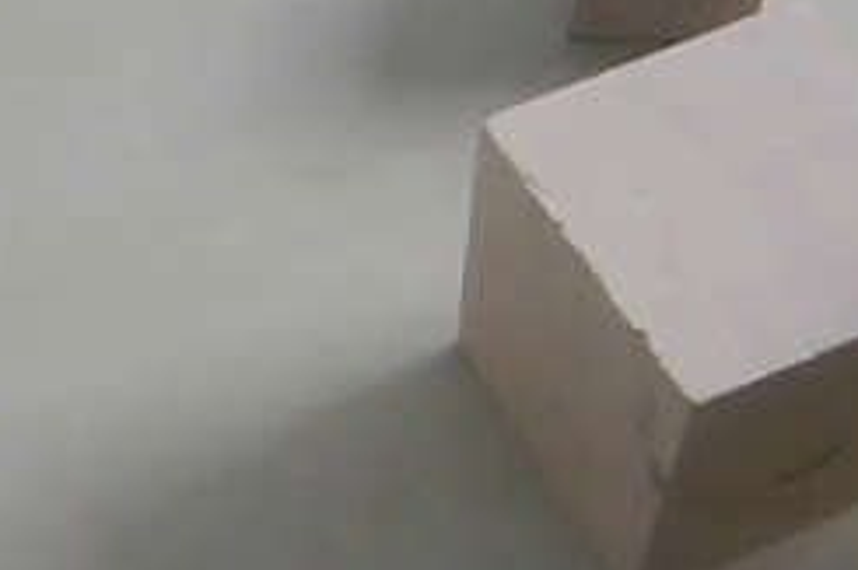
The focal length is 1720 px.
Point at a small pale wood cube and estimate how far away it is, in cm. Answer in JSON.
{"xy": [744, 291], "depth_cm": 32.8}
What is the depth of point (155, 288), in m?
0.44
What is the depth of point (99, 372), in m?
0.42
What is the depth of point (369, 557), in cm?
39.0
